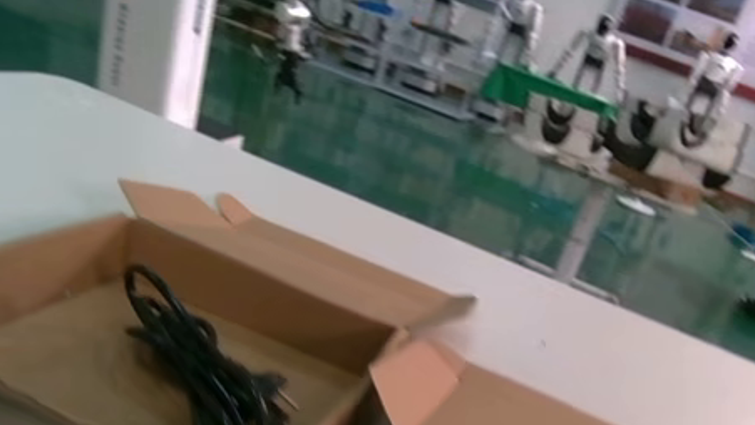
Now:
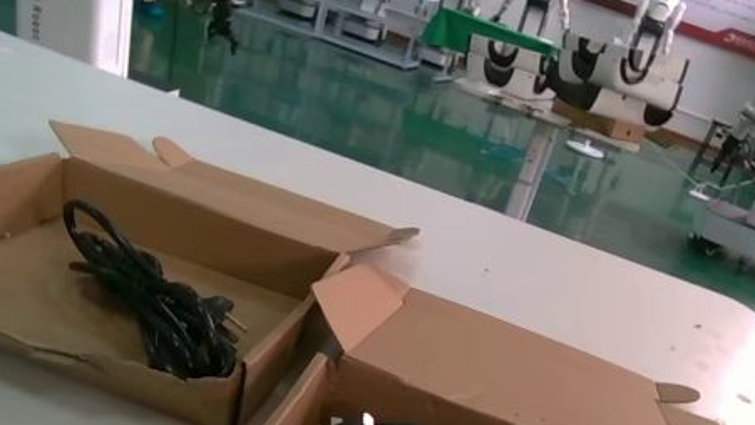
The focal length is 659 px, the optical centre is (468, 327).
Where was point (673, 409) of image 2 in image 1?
out of view
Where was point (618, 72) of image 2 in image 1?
[677, 136]
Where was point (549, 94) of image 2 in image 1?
[606, 154]
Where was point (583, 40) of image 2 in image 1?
[642, 103]
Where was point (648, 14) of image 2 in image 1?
[704, 75]
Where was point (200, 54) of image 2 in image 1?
[264, 100]
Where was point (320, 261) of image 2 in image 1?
[377, 333]
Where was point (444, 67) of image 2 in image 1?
[498, 120]
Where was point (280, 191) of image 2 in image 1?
[338, 252]
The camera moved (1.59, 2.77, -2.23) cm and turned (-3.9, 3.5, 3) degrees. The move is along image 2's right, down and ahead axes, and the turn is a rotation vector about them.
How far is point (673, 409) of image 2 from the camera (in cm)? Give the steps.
Match in image 1: out of view, so can't triangulate
Depth by eye ≈ 51.1 cm
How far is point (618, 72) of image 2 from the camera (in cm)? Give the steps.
Match in image 1: (677, 136)
Lens distortion: small
With the camera's turn undone = (677, 136) rotated by (3.9, -3.5, -3) degrees = (626, 80)
Parallax in x = 626 - 618 = 8 px, too small to triangulate
Depth by eye ≈ 158.4 cm
